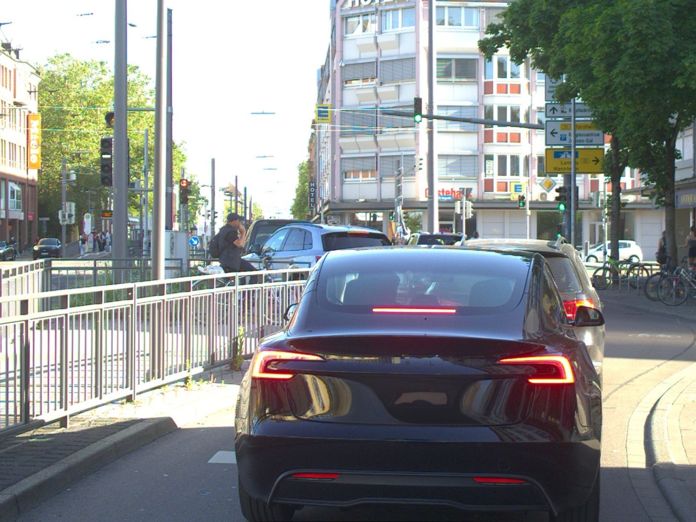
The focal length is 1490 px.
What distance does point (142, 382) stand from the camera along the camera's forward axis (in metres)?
11.8

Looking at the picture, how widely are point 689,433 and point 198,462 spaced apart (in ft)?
12.6

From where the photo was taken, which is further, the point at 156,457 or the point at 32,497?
the point at 156,457

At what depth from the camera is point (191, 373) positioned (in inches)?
507

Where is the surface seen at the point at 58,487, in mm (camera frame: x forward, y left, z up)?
(8427, 1636, -1271)

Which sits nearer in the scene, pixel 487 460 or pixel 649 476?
pixel 487 460

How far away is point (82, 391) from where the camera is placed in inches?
411

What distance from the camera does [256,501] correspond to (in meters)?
7.53

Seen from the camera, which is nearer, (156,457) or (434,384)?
(434,384)

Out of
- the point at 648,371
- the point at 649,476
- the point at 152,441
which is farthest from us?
the point at 648,371

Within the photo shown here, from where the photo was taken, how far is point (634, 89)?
28.8 metres

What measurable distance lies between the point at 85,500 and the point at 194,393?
4.34 meters

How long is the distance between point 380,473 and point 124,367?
4.91 meters

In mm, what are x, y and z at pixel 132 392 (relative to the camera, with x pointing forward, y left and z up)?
(11580, 1670, -1013)

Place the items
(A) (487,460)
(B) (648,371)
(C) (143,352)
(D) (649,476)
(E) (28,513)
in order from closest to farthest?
(A) (487,460), (E) (28,513), (D) (649,476), (C) (143,352), (B) (648,371)

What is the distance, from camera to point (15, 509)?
7692 millimetres

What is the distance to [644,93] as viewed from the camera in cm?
2863

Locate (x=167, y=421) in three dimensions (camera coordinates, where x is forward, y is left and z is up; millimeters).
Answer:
(11033, 1332, -1180)

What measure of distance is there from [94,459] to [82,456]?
182 mm

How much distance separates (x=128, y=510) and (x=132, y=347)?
11.4ft

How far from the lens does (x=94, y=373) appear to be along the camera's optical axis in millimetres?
10646

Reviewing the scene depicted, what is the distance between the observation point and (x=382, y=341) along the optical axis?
22.7 ft

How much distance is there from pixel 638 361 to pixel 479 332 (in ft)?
36.5
